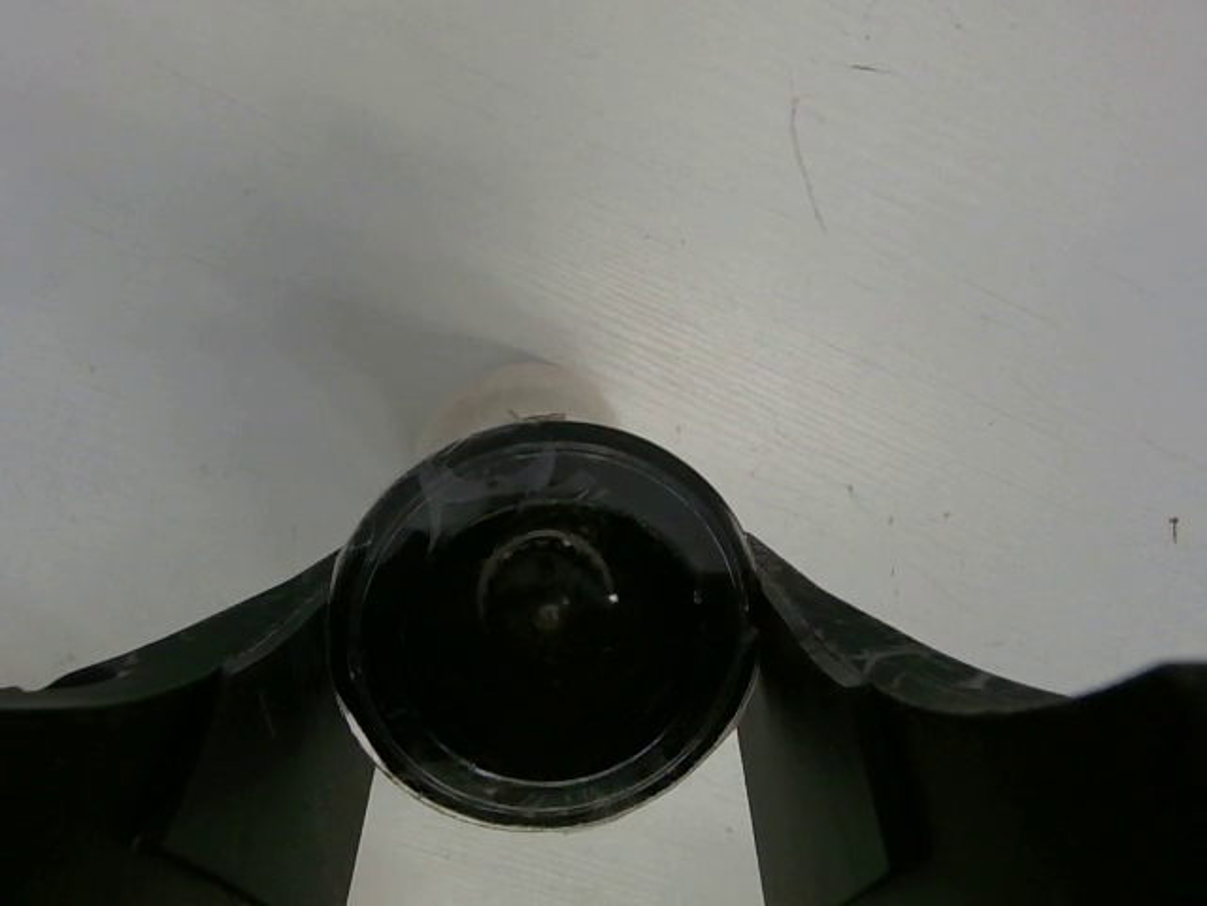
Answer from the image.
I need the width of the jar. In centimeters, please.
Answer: 6.1 cm, roughly.
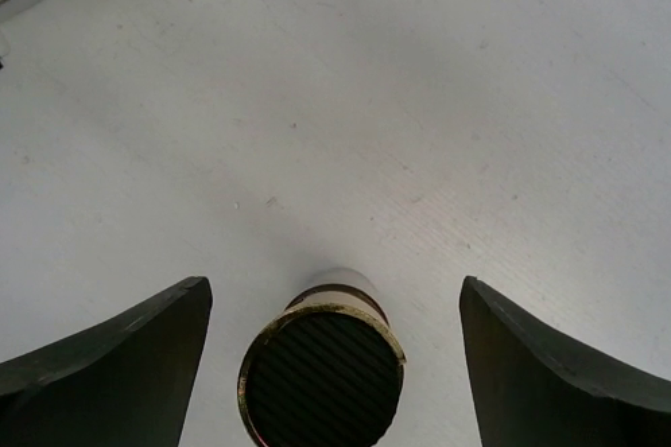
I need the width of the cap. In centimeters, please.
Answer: 4.3 cm, roughly.
